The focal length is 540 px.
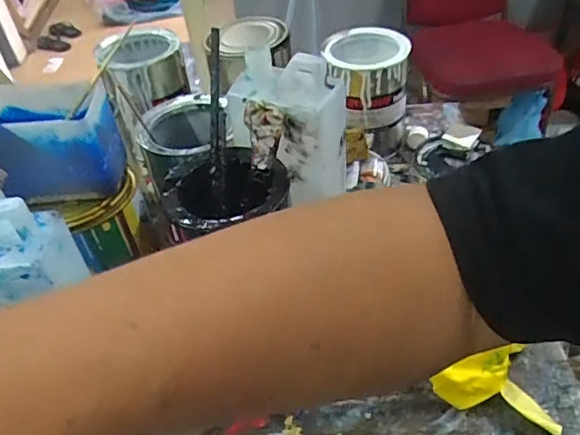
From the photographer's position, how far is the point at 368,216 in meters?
0.231

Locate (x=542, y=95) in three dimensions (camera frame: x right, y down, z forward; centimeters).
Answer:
(87.8, -42.4, 186.0)

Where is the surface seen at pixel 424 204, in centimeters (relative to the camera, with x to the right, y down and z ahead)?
(6.1, -0.6, 24.2)

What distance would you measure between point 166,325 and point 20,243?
25.4 centimetres

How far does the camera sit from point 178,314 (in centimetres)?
16.4

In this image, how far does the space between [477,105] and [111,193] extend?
5.225 feet

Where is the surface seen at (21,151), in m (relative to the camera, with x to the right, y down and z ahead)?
(-0.206, -0.051, 0.411)

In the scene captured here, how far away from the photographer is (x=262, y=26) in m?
0.667

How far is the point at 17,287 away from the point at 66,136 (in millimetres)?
116

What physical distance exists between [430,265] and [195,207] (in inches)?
11.92

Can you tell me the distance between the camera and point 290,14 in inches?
79.68

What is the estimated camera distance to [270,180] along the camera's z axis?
45.5cm

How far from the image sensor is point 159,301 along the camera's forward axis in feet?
0.536

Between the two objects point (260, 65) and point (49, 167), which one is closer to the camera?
point (49, 167)

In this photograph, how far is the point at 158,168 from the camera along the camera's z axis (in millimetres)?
517

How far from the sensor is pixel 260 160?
0.457m

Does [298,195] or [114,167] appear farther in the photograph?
[298,195]

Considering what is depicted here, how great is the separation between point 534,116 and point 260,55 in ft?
5.842

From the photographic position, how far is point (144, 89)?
64.0cm

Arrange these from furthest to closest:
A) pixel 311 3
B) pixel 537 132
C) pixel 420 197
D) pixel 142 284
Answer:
pixel 537 132, pixel 311 3, pixel 420 197, pixel 142 284

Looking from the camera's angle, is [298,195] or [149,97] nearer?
[298,195]

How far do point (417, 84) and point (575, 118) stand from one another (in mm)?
732

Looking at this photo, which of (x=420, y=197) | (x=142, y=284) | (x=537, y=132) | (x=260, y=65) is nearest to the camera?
(x=142, y=284)
